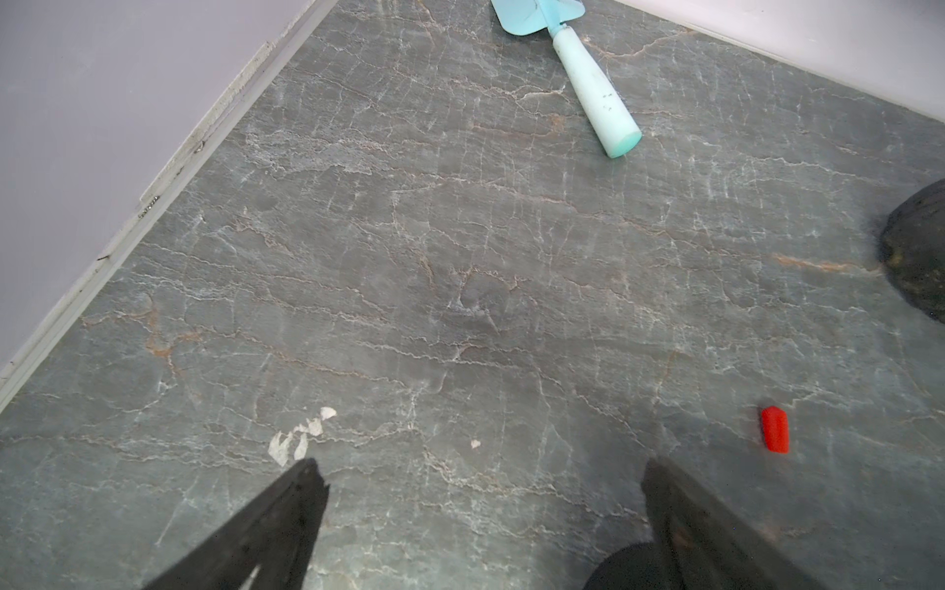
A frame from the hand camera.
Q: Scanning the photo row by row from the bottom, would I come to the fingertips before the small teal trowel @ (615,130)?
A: Yes.
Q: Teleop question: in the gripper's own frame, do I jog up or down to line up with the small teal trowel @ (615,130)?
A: Up.
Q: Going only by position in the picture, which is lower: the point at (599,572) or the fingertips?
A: The point at (599,572).
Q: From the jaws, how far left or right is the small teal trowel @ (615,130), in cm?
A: 10.1 centimetres to the right.
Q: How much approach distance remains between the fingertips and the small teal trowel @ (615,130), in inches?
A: 8.0 inches.
